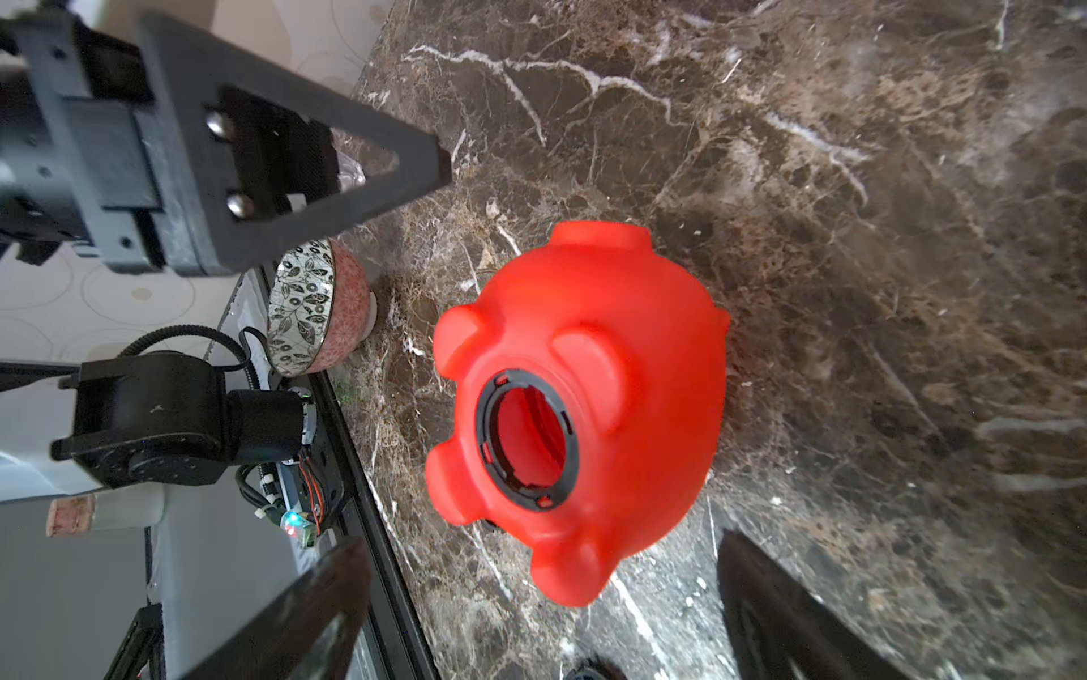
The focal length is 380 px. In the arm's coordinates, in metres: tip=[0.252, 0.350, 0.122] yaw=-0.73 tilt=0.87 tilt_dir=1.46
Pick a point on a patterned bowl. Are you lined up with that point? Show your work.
Patterned bowl: pixel (312, 313)
Going straight down, the gripper lands at: (585, 535)
Offset right in the picture ≈ -0.326 m
Offset up in the picture ≈ 0.124 m
Picture right, in the arm's axes = (cos(yaw), sin(yaw)) = (cos(-0.73), sin(-0.73)) = (0.745, -0.667)
Picture up, in the arm's axes = (-sin(yaw), cos(yaw)) = (0.667, 0.745)
Move = offset right × picture right + offset up × picture up = -0.326 × (0.745, -0.667) + 0.124 × (0.667, 0.745) = (-0.160, 0.310) m
New position = tip + move = (0.252, 0.350) + (-0.160, 0.310) = (0.092, 0.660) m
Length of the move = √((-0.160)² + 0.310²) = 0.349 m
Lined up (within 0.02 m)? 0.349 ≥ 0.02, so no
